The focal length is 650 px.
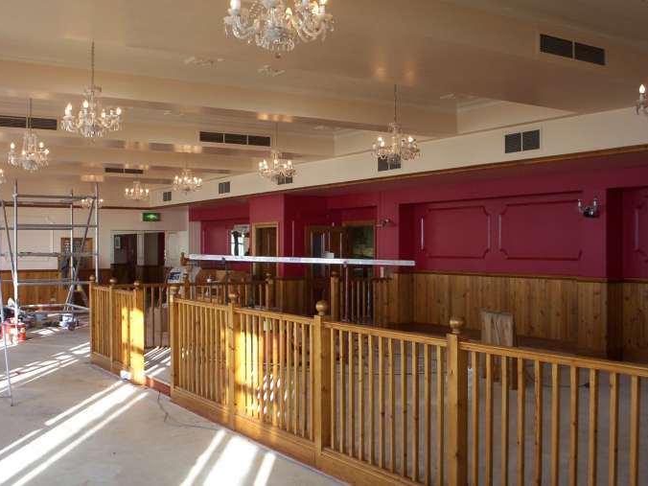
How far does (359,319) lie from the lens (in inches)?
397

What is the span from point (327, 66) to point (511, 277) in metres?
5.68

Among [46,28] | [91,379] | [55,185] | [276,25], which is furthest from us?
[55,185]

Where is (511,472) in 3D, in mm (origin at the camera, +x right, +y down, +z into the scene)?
(1134, 1386, 3937)

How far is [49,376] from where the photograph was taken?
23.5 feet

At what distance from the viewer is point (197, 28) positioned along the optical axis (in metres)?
4.18

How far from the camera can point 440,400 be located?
3353 millimetres

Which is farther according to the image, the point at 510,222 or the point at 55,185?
the point at 55,185

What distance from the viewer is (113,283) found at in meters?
7.47

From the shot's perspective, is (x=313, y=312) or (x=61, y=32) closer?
(x=61, y=32)

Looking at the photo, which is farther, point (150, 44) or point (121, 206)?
point (121, 206)

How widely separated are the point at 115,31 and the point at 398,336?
8.63 feet

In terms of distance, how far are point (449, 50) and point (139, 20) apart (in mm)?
2096

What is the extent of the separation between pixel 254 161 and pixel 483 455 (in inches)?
350

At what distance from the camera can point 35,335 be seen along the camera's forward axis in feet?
34.5

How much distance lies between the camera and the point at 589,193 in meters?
8.37

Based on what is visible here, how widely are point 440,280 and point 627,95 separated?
5037 millimetres

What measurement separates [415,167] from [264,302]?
3649 millimetres

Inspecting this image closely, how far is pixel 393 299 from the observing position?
35.8 ft

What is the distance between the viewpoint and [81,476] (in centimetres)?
402

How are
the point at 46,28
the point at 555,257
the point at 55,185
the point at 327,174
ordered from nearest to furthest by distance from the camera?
the point at 46,28 < the point at 555,257 < the point at 327,174 < the point at 55,185

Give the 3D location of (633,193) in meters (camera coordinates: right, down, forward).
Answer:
(3.94, -0.64, 8.29)

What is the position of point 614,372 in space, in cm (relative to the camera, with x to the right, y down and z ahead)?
(120, 54, 269)
